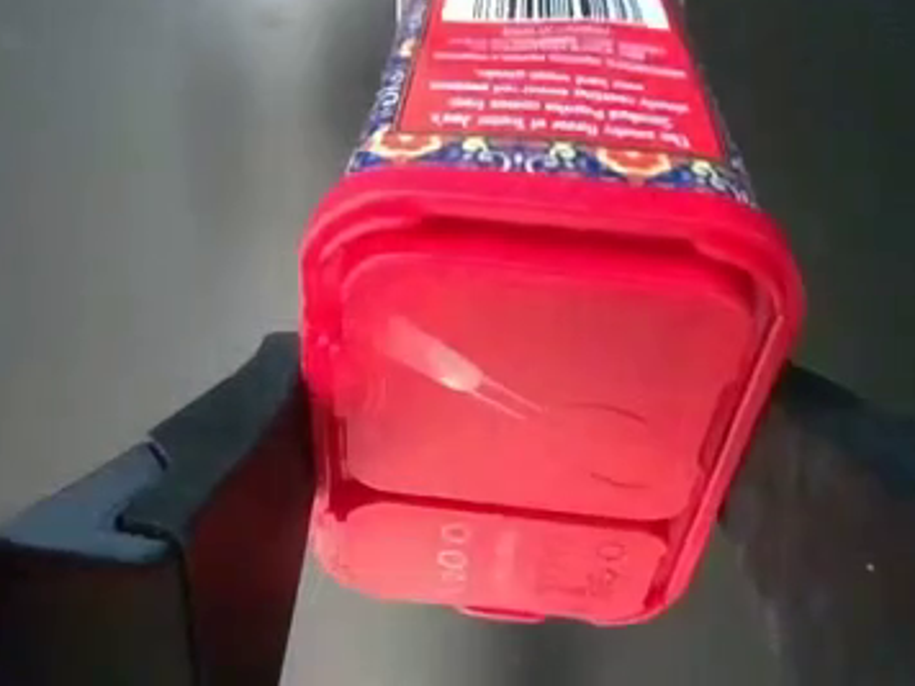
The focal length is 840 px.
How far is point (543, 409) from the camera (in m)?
0.082
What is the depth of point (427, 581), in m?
0.099
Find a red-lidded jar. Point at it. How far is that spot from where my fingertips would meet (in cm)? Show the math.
Where the fingertips would meet: at (506, 377), depth ≈ 11.0 cm
Red-lidded jar: at (556, 296), depth ≈ 7.5 cm
Forward = object depth − fingertip depth = 7.5 − 11.0 = -3.5 cm
Right of the fingertips ≈ 0.1 cm
Down from the fingertips ≈ -1.3 cm
Distance = √(forward² + right² + down²) = √((-3.5)² + 0.1² + (-1.3)²) = 3.7 cm
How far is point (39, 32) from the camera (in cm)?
16.5
